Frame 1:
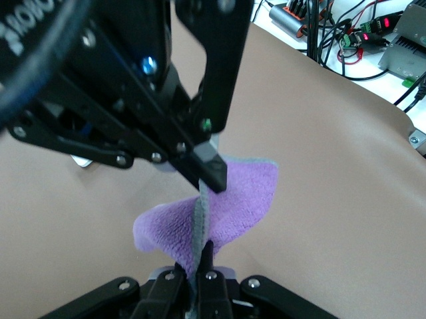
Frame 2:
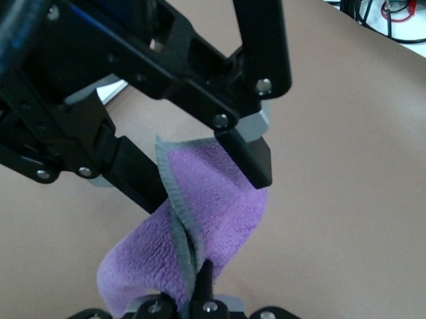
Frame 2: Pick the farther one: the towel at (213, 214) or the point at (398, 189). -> The point at (398, 189)
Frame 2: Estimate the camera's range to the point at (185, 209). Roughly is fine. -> 0.17 m
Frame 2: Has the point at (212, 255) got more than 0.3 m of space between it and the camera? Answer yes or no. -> No
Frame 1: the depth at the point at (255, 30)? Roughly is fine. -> 0.60 m
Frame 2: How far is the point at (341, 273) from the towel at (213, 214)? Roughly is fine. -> 0.28 m
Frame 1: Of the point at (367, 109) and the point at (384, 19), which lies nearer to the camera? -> The point at (367, 109)
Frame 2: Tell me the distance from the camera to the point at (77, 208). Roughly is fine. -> 0.48 m
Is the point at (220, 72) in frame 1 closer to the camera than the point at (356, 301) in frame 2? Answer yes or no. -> Yes
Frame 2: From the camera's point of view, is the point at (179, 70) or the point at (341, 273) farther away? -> The point at (341, 273)
